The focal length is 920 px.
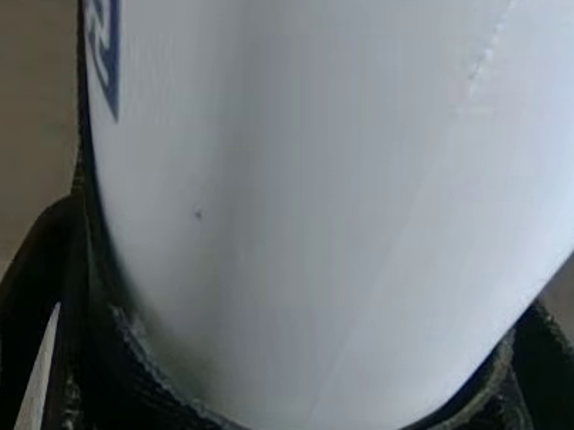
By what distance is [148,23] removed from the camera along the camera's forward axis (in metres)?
0.060

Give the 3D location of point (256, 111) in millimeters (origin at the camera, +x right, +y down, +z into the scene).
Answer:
(-2, -7, 59)

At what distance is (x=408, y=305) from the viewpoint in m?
0.070

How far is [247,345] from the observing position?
2.90 inches

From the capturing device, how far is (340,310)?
0.227 feet

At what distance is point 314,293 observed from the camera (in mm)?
68

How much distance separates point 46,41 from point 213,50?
56.1cm

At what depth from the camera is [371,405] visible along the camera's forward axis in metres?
0.079

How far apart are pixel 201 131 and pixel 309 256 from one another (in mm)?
12

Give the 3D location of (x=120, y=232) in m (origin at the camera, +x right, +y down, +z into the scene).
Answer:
(-0.014, 0.001, 0.076)

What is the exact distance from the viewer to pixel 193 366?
0.257 feet

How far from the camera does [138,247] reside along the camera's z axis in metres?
0.074

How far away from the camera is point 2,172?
2.169 ft

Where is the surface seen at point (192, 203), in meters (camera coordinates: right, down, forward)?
(-0.007, -0.001, 0.066)
